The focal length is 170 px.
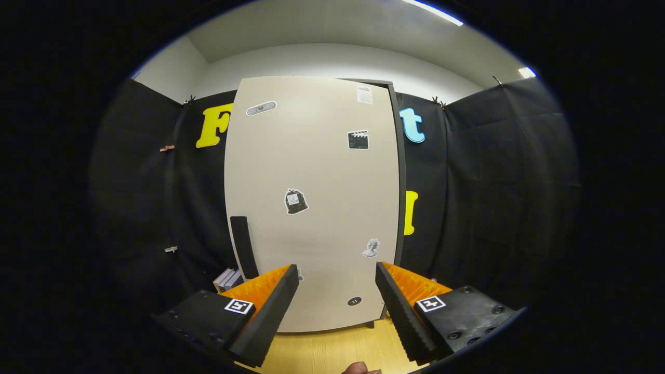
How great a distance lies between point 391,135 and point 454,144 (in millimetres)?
920

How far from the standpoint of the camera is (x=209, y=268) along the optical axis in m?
0.694

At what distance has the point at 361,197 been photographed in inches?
12.92

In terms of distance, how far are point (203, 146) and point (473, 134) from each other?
157.7 centimetres

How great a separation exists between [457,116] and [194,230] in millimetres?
1828

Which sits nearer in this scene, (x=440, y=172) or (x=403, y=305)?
(x=403, y=305)

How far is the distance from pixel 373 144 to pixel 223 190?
0.785 meters

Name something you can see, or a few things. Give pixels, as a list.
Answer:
- dark vertical handle (243, 247)
- shoe cabinet (311, 202)
- wooden floor (332, 348)

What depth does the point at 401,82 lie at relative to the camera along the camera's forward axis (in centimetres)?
90.7

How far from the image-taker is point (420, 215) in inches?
38.23

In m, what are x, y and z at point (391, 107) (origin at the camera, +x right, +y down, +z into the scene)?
(0.132, -0.237, 0.345)

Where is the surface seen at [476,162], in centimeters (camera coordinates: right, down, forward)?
(83.7, -21.3, 75.4)

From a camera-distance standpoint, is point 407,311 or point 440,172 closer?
point 407,311

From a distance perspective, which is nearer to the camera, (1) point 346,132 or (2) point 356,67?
(1) point 346,132

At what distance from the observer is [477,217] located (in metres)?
0.746

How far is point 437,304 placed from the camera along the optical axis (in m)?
0.062

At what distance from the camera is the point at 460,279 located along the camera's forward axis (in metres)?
0.773

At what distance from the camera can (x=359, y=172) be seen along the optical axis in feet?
1.067
